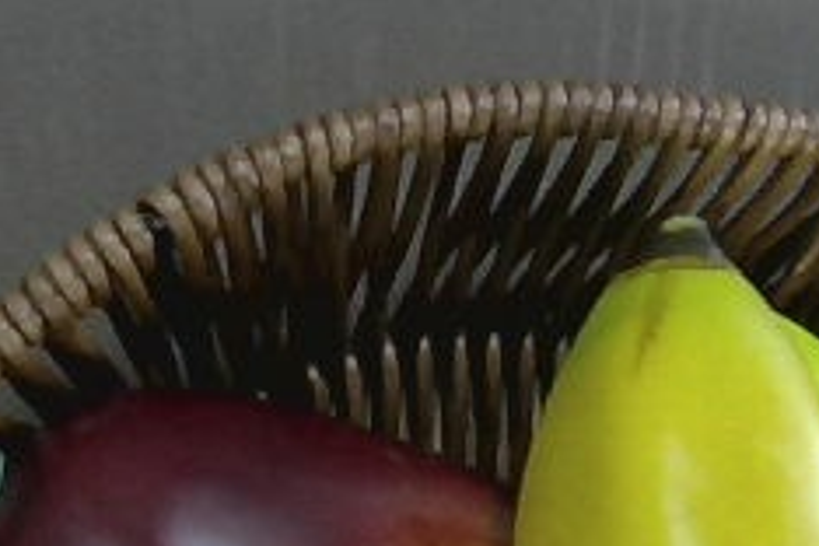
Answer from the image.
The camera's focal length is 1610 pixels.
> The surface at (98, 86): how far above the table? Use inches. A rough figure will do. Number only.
0
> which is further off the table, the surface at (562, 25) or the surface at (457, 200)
surface at (457, 200)
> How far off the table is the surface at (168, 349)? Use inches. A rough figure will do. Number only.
1
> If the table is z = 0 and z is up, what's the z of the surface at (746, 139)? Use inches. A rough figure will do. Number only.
2
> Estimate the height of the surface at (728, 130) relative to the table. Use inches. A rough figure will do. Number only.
2
